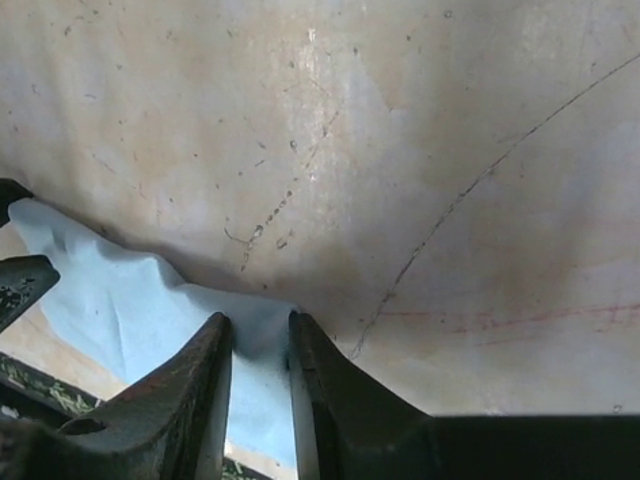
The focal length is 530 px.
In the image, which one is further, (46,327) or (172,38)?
(46,327)

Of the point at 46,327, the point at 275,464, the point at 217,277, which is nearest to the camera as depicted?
the point at 217,277

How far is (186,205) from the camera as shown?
0.514 ft

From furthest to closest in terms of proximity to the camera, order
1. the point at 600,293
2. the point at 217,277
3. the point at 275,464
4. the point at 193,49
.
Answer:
the point at 275,464
the point at 217,277
the point at 193,49
the point at 600,293

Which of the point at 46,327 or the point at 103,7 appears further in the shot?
the point at 46,327

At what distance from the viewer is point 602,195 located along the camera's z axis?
0.339 feet

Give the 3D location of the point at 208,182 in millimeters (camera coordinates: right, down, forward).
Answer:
(-32, -16, 149)

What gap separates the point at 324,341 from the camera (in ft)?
0.387

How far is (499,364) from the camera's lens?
126 millimetres

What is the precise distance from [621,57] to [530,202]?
0.097ft

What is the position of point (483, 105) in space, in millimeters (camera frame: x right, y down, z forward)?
(32, -26, 107)

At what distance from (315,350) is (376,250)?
3.2 cm

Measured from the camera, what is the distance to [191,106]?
5.59 inches

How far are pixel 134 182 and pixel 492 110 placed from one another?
108 mm

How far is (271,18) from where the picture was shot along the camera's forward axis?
121 millimetres

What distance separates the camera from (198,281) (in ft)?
0.545

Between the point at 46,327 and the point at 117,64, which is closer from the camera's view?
the point at 117,64

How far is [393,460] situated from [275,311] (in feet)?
0.358

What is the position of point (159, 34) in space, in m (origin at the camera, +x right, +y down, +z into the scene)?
(-0.043, -0.055, 0.138)

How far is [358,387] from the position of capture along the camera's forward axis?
0.092 meters

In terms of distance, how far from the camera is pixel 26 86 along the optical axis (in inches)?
6.79

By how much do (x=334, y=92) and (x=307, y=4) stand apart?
0.064ft
